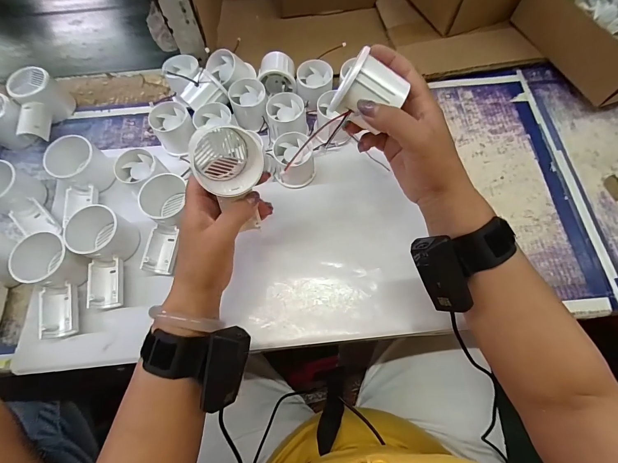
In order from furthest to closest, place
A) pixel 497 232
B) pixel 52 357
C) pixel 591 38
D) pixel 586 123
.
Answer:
pixel 586 123, pixel 591 38, pixel 52 357, pixel 497 232

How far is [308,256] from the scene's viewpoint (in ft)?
1.242

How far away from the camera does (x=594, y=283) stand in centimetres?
36.1

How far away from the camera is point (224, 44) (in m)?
0.500

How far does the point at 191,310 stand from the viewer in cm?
27.1

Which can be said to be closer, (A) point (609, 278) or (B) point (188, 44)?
(A) point (609, 278)

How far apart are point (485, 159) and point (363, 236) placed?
0.688 ft

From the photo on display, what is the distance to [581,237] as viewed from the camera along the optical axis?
1.251ft

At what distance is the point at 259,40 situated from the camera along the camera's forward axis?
51.5cm

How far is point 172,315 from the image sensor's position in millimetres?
275

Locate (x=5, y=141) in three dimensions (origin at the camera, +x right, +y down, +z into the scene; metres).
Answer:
(-0.428, -0.127, 0.429)

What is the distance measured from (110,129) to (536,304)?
57.5 centimetres

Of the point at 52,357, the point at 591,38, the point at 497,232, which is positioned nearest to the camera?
the point at 497,232

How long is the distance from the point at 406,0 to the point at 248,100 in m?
0.351

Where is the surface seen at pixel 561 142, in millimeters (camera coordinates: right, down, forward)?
(356, -126, 431)

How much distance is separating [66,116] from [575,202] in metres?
0.738

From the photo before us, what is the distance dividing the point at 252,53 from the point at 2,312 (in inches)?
19.14

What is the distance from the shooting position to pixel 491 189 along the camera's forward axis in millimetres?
408

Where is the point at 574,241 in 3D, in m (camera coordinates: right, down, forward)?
(0.331, 0.013, 0.379)

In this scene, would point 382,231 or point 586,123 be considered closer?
point 382,231

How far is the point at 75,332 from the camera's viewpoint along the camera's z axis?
34.6 centimetres

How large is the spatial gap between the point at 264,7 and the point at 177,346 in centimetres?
60.0
